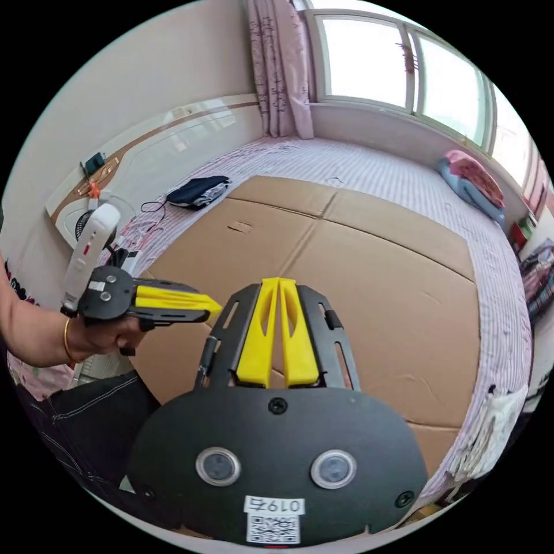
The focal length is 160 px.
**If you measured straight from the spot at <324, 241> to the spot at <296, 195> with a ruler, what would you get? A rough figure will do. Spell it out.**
twelve inches

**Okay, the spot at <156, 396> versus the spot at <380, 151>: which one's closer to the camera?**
the spot at <156, 396>

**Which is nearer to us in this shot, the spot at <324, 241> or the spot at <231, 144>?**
the spot at <324, 241>

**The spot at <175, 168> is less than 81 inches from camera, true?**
yes

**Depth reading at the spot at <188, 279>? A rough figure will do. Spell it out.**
nineteen inches

